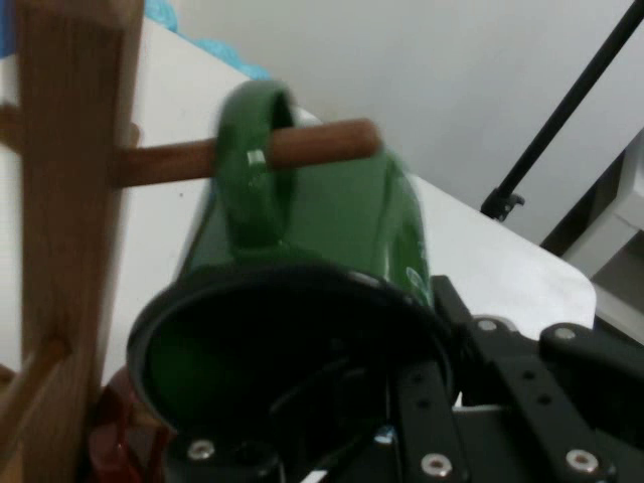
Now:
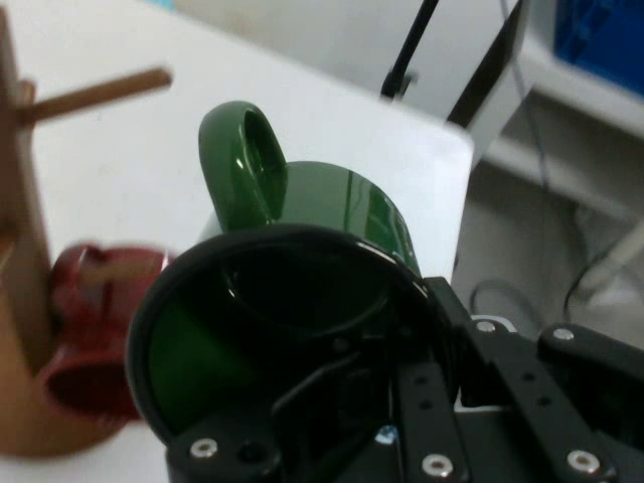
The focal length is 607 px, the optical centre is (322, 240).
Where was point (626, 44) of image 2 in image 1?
out of view
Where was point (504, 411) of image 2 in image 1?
on the gripper
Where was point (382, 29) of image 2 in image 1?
[480, 150]
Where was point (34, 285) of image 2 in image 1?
[74, 416]
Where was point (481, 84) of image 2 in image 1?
[570, 220]
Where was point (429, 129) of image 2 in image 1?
[551, 264]
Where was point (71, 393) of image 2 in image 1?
out of view
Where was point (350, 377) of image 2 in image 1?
moved
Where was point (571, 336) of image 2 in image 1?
on the gripper
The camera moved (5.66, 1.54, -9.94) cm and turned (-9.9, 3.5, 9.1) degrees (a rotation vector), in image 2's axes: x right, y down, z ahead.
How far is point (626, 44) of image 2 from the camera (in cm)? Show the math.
In image 1: out of view, so can't triangulate
Depth by eye ≈ 103.3 cm
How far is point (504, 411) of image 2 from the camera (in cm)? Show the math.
In image 1: it moves with the camera, so can't triangulate
Depth by eye ≈ 11.6 cm
